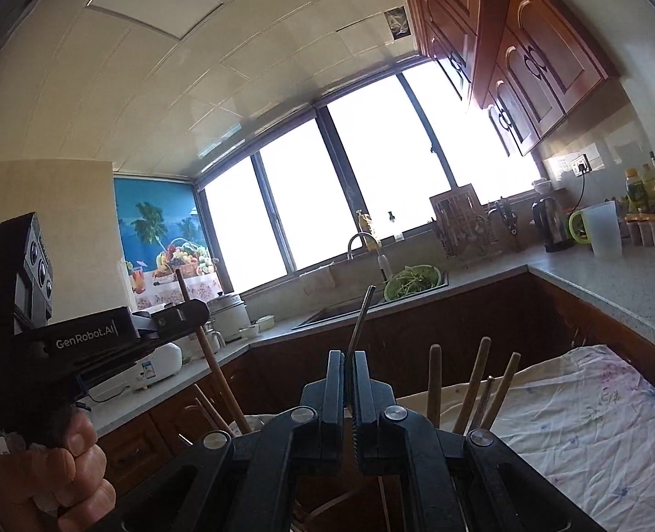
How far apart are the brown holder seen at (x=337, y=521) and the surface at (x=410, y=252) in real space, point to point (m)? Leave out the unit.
1.594

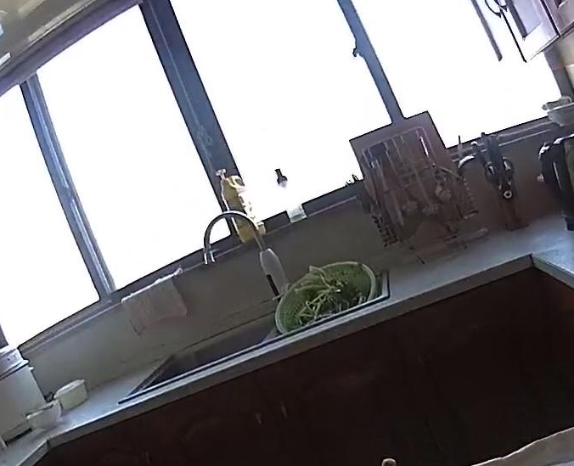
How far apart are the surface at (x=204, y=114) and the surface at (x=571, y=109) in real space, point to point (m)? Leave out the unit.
1.332

